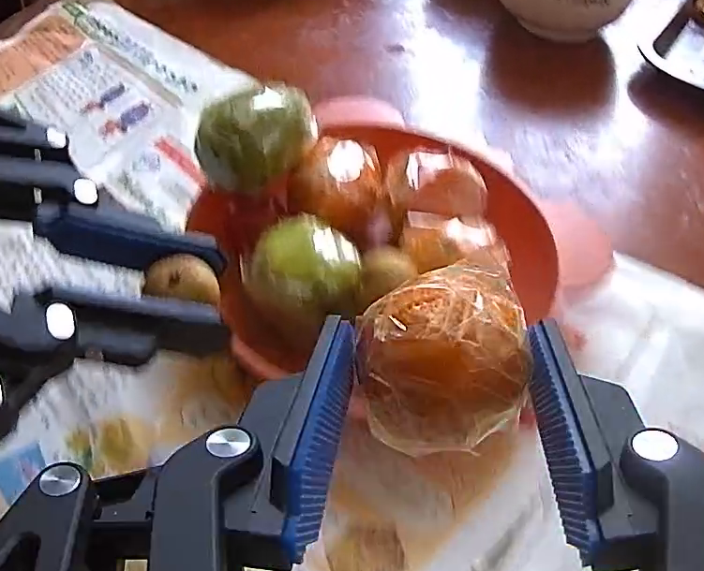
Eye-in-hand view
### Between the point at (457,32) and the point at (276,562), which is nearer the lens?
point at (276,562)

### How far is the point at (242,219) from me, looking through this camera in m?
0.233

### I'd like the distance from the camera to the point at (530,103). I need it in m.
0.313

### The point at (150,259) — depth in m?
0.172

